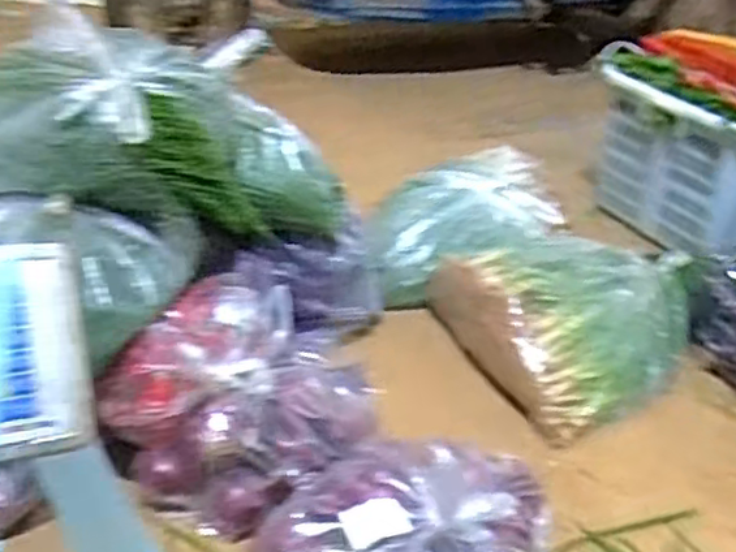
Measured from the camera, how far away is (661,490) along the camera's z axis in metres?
1.234

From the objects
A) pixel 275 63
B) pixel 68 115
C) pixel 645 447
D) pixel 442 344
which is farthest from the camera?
pixel 275 63

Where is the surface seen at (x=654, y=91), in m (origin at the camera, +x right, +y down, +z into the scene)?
(0.631, -0.407, 1.771)

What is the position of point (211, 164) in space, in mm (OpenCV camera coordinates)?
(-206, -147, 1095)

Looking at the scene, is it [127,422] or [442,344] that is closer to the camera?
[127,422]

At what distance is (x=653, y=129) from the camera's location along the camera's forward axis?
181.8 cm

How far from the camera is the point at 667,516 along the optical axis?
119.9cm

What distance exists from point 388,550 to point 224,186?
478 millimetres

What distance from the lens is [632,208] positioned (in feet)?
6.365

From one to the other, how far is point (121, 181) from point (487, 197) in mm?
798

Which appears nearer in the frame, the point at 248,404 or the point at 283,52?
the point at 248,404

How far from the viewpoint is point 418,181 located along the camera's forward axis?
169.4cm

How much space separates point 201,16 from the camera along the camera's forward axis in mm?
2609

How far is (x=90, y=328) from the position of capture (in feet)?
3.480

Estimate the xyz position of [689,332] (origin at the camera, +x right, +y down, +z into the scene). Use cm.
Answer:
(59.6, 10.5, 148.6)

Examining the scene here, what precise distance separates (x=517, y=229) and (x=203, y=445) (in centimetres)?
78.0

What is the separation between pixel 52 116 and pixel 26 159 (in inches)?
2.93

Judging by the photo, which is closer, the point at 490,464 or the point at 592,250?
the point at 490,464

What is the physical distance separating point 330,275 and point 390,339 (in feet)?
0.606

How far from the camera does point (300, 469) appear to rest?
1.105 metres

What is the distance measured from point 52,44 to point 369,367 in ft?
2.484

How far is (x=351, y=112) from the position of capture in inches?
98.55

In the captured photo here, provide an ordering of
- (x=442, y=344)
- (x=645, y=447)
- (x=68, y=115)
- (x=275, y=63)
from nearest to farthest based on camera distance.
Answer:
(x=68, y=115), (x=645, y=447), (x=442, y=344), (x=275, y=63)
